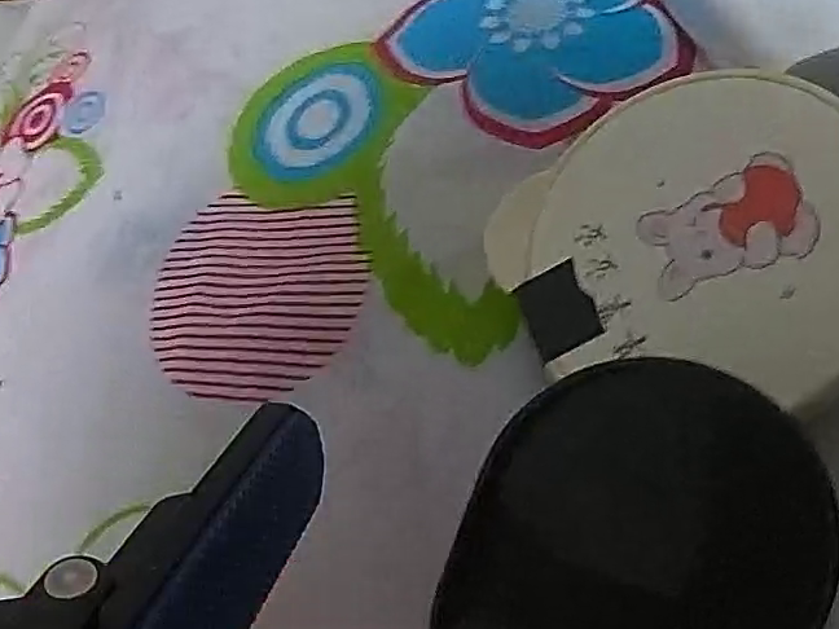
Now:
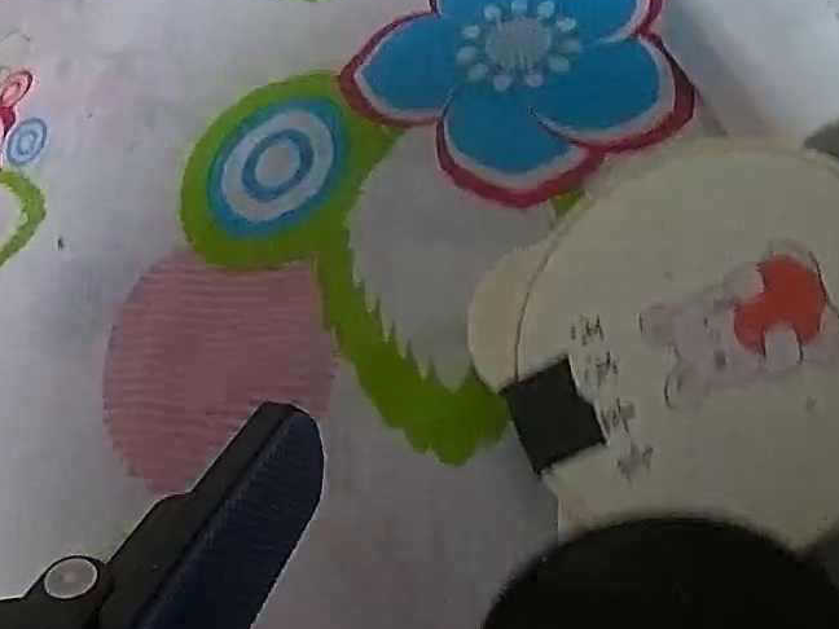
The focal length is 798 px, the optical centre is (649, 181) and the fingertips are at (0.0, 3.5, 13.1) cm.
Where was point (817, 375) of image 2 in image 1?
[794, 266]
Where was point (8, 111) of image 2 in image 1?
[67, 87]
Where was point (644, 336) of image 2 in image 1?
[640, 238]
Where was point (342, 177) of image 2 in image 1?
[377, 128]
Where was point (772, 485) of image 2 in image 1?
[752, 361]
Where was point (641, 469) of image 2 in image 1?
[636, 352]
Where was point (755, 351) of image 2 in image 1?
[738, 246]
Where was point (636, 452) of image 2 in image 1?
[632, 339]
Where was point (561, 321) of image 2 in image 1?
[567, 230]
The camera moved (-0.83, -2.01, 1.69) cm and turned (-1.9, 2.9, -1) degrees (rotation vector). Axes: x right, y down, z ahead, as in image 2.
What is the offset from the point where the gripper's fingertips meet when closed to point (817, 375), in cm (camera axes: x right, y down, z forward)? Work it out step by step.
Match in image 1: (794, 266)
Lens distortion: small
Without the rotation = (794, 266) rotated by (1.9, -2.9, 1) degrees = (751, 241)
Shift in y = 241 - 375 = -134 px
Pixels from centre = 241 - 181 = 60 px
Depth = (focal length * move down - pixels from centre * move ahead) / shift = (798 * (-2.01) - 60 * 1.69) / (-134) = (-1603.98 - 101.4) / (-134) = -1705.38 / (-134) = 12.7 cm
Right of the camera: about 2.8 cm
Down from the camera: about 3.2 cm
From the fingertips = (right, down, depth) - fingertips = (2.8, 3.2, 12.7) - (0.0, 3.5, 13.1) = (2.8, -0.3, -0.4) cm
Is that point where the fingertips would close? maybe
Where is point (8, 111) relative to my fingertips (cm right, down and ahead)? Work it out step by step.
Match in image 1: (67, 87)
Lens distortion: too large to triangulate
Depth by eye: about 18.3 cm
Right of the camera: about -19.4 cm
Down from the camera: about -2.1 cm
From the fingertips = (right, down, depth) - fingertips = (-19.4, -2.1, 18.3) - (0.0, 3.5, 13.1) = (-19.4, -5.6, 5.2) cm
Is that point where the fingertips would close? no
